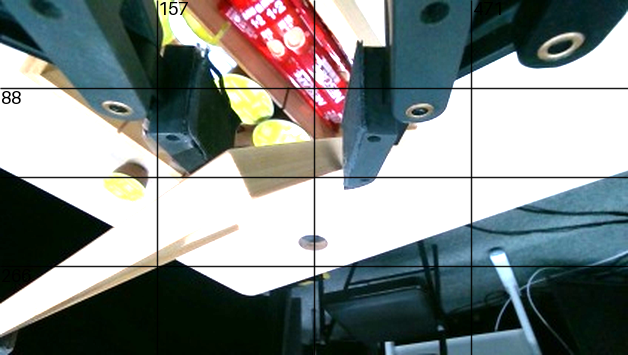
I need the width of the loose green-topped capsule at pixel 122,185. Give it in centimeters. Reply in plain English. It's about 4.8 cm across.
